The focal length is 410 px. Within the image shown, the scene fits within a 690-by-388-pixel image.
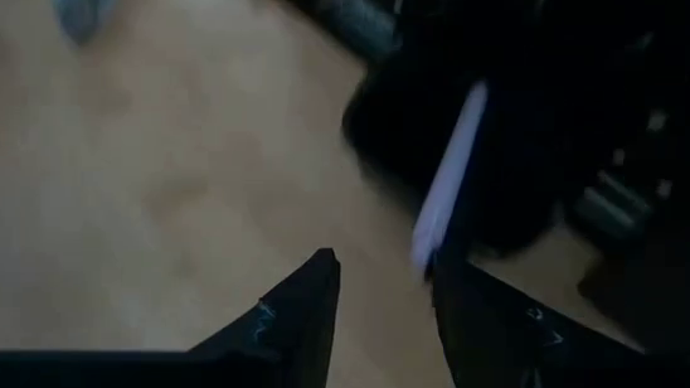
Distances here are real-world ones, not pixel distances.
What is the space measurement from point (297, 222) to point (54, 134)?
179mm

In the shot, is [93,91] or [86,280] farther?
[93,91]

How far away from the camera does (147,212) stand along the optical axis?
0.26 metres

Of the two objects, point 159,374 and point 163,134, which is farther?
point 163,134

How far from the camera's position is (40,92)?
0.971 feet

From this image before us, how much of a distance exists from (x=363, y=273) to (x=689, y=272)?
0.513 ft

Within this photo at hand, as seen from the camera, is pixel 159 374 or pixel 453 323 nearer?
pixel 159 374

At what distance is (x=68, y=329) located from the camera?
0.698 feet

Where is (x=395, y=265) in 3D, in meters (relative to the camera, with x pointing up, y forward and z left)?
(-0.044, 0.256, -0.032)

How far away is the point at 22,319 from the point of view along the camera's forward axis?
0.21 m

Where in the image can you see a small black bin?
[443,154]

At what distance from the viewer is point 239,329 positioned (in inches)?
2.51

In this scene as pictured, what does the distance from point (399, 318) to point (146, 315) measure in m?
0.14

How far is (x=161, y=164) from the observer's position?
0.28 meters

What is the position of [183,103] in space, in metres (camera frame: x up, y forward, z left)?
(0.068, 0.306, 0.121)

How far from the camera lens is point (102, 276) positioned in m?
0.23

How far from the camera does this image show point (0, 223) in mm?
239
